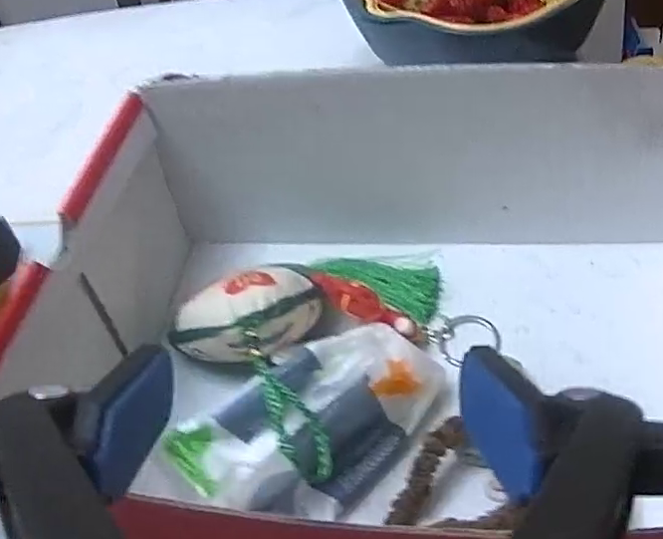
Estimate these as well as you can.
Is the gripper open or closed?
Open
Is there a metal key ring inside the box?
Yes, there is a metal key ring in the box.
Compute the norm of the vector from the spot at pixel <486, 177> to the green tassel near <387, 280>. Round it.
About 7 centimetres.
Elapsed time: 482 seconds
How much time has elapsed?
482 seconds have elapsed.
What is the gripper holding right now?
Nothing
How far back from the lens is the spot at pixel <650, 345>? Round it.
About 33 centimetres.
